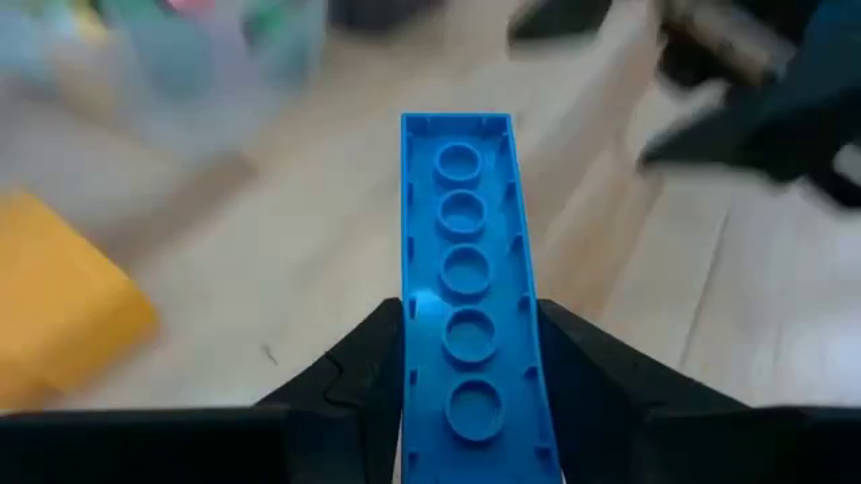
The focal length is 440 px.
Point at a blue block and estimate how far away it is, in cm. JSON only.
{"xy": [467, 288], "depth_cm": 10.3}
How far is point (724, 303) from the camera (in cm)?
23.8
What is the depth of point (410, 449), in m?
0.085
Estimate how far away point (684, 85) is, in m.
0.201
